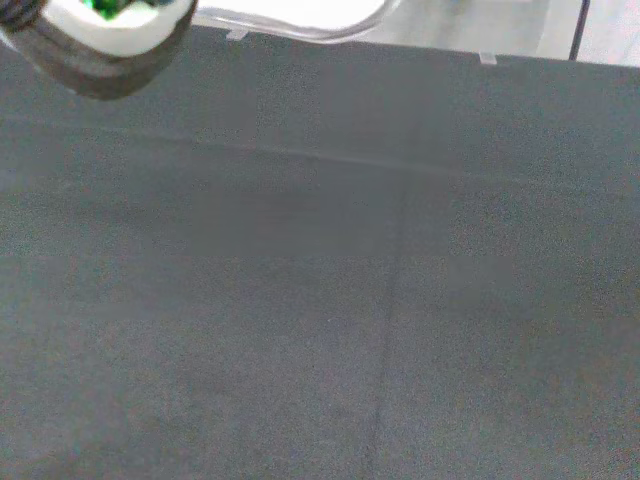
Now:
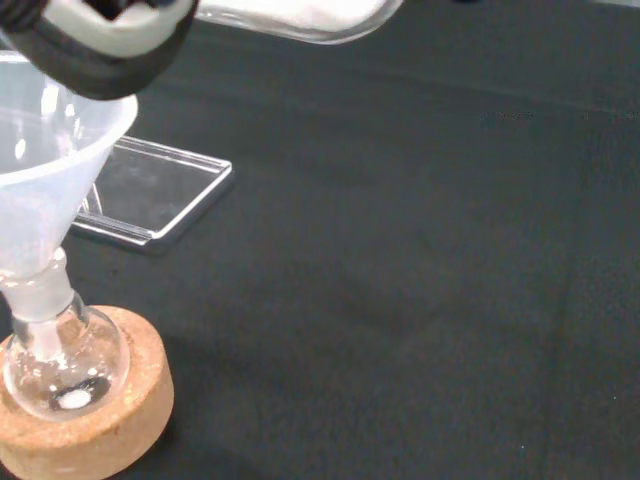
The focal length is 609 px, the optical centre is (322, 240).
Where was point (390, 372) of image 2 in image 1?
out of view
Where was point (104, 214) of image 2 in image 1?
out of view
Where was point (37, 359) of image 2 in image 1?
out of view
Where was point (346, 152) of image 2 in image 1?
[96, 255]
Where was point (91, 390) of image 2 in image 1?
out of view
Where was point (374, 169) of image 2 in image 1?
[131, 276]
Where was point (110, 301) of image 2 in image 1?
out of view
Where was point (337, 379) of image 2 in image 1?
out of view
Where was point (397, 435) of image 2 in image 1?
out of view
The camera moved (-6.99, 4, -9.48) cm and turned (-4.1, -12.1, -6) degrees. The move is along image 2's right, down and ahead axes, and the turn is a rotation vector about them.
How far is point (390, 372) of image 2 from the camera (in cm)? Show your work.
Same point in image 1: out of view, so can't triangulate
Depth ≈ 30.0 cm
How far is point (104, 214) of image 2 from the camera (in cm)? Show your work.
Same point in image 1: out of view, so can't triangulate
Depth ≈ 39.9 cm
